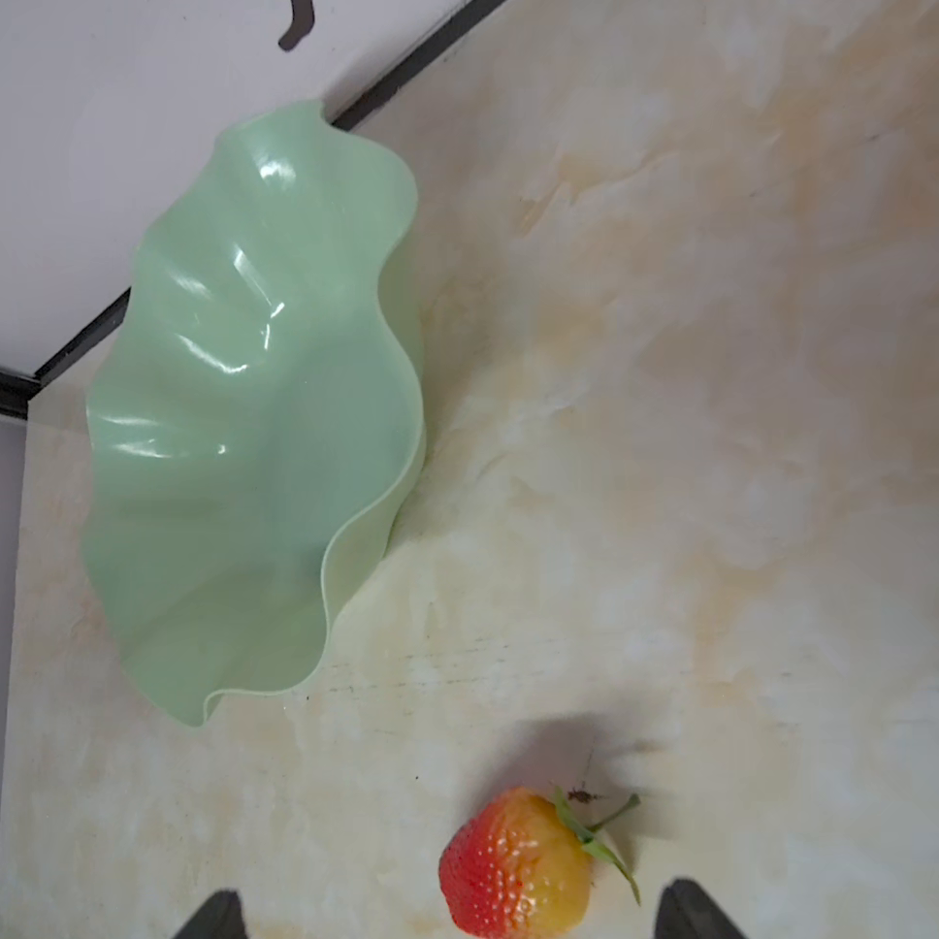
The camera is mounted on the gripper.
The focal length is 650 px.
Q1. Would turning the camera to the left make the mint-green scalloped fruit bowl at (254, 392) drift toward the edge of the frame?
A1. No

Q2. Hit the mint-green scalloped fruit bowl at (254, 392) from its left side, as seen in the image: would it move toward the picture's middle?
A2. Yes

